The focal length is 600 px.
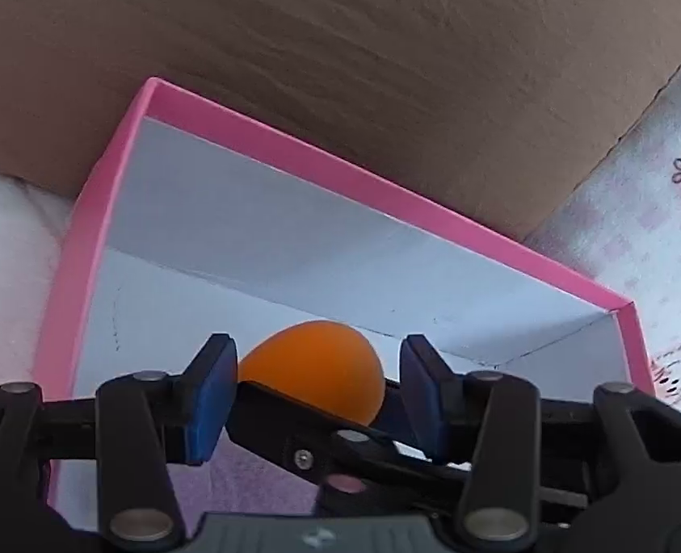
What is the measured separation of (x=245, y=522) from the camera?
0.07 meters

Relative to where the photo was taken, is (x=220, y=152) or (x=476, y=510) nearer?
(x=476, y=510)

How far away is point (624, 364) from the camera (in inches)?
12.28

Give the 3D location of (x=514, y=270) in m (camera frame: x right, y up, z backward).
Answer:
(0.083, 0.002, -0.281)

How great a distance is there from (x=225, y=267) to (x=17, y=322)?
99 millimetres

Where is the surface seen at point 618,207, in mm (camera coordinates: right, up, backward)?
(160, 36, -320)

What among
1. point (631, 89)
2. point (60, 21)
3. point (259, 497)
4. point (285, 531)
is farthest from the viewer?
point (631, 89)

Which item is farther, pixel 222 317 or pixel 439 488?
pixel 222 317

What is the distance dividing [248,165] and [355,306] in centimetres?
12.2

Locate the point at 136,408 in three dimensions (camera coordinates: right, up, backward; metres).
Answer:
(-0.033, -0.022, -0.093)

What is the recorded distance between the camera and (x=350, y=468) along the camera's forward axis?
13.2 centimetres

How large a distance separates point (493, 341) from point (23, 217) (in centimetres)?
26.4

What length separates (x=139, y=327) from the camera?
0.26 meters

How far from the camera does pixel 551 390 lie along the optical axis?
1.149 ft

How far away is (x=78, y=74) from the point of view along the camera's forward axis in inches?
7.53

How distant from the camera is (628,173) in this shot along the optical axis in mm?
311

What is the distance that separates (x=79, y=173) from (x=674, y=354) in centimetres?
40.1

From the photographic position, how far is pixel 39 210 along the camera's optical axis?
0.25m

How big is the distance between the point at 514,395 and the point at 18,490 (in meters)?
0.08

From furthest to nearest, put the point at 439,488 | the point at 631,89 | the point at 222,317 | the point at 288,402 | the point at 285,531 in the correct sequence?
the point at 222,317
the point at 631,89
the point at 288,402
the point at 439,488
the point at 285,531

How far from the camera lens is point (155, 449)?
0.08 m

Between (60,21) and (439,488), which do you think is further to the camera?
(60,21)

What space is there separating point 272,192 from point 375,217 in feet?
0.14
